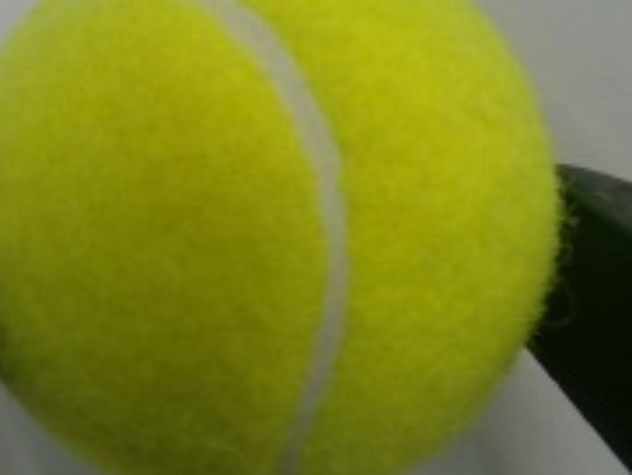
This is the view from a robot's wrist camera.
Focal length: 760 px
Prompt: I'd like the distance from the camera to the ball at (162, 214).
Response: 6.2 centimeters.

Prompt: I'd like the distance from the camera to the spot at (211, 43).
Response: 6.2 centimeters.

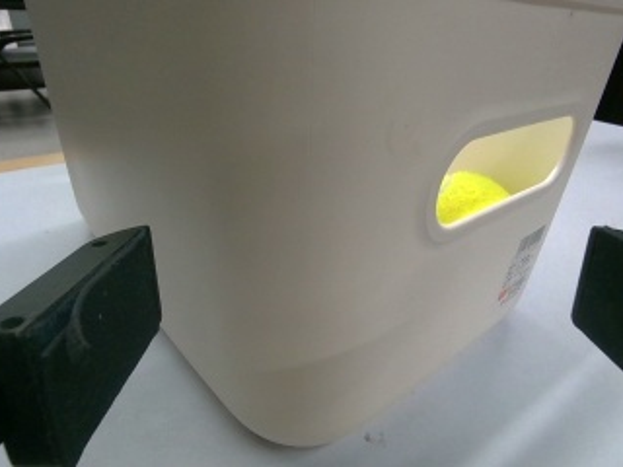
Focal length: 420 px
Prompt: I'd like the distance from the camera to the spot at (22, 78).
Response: 231.2 centimeters.

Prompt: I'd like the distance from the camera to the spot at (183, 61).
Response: 9.0 centimeters.

